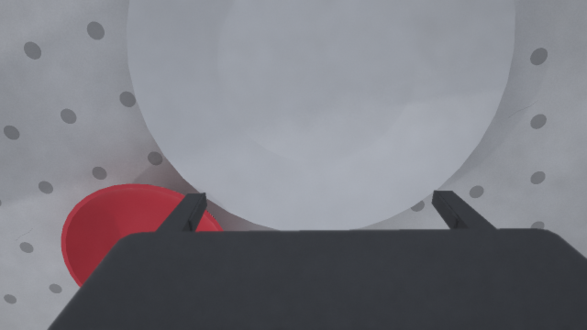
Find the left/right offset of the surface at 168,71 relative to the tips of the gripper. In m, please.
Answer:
0.081 left
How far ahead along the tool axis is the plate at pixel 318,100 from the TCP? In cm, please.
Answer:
6.8
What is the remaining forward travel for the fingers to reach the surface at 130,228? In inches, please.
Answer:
2.6
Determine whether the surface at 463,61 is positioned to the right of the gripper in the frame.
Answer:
yes
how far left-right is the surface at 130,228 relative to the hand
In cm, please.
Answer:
12.7 left
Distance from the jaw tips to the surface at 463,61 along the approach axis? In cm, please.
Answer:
6.0
